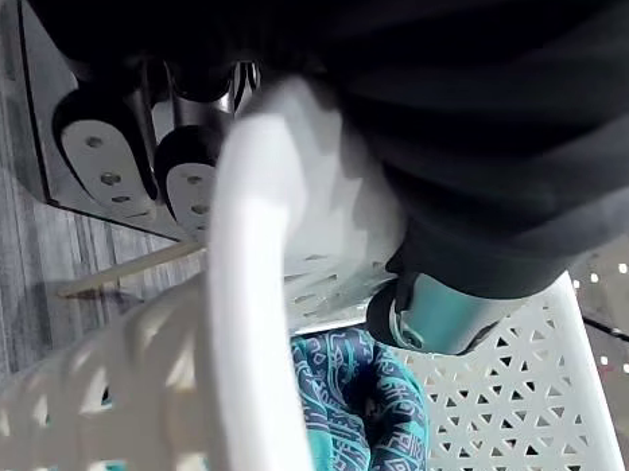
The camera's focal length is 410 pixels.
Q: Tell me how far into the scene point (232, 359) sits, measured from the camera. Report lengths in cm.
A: 4.8
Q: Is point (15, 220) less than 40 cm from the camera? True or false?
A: false
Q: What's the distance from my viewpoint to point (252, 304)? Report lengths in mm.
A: 49
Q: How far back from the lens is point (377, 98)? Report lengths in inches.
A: 2.4
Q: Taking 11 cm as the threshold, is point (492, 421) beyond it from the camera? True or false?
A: true
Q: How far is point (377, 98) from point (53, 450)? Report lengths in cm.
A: 9.4
